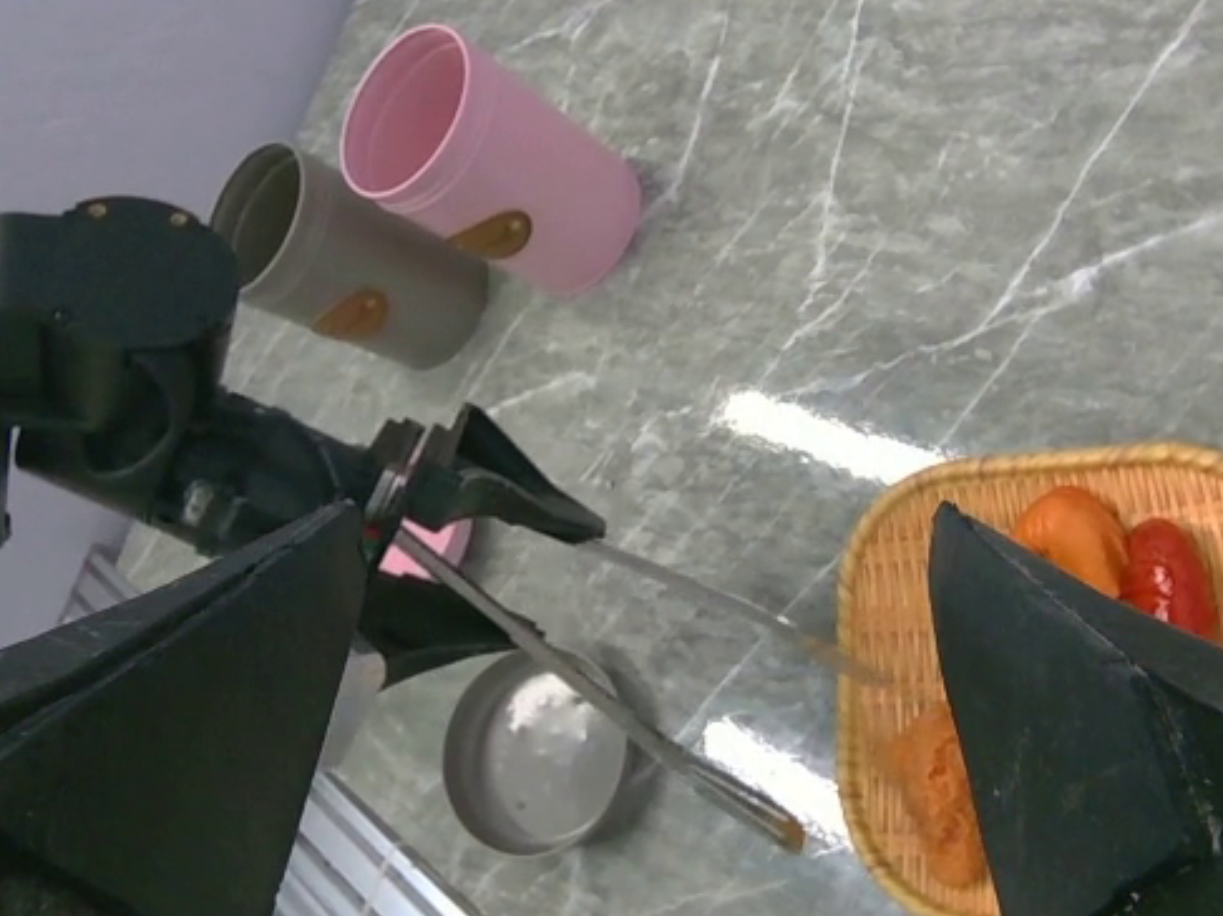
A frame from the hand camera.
I'd like to know the distance between the grey cup at (330, 262) and the pink cup at (451, 142). Give it in cm. Number only. 13.4
Quick check: the pink cup at (451, 142) wider than 23 cm? No.
Let me know the length of the pink cup at (451, 142). Give it in cm. Number only. 18.2
What's the distance from my viewpoint to the pink cup at (451, 142) in cm? Number only. 52.0
